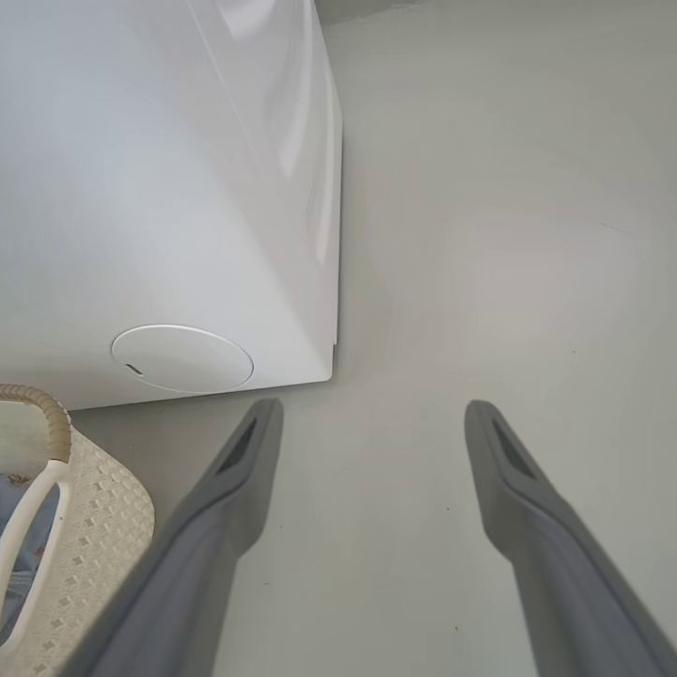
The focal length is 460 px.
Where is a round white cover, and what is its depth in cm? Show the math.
Location: (182, 357)
Endpoints: (111, 351), (253, 368)
Span in the image = √((253 - 111)² + (368 - 351)²) = 143 px
True span ≈ 10.8 cm
Depth = focal length · true span / span in the image = 460 · 10.8 / 143 = 34.7 cm
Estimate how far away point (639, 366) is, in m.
0.355
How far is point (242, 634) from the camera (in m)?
0.350
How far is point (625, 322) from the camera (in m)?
0.371
